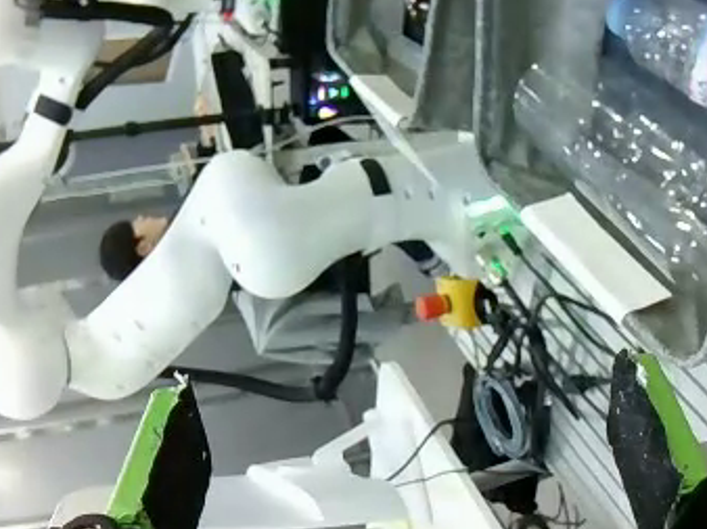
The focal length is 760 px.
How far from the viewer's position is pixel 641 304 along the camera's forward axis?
1.320 feet

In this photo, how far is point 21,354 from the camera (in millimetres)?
807

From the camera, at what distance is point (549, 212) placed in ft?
1.587

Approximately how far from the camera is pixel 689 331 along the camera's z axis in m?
0.390

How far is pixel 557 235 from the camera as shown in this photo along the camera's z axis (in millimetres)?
462

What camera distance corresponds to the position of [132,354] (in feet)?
2.849

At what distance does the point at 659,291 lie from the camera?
16.17 inches

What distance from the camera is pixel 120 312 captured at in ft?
2.839

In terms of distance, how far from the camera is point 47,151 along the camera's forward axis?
2.535 feet
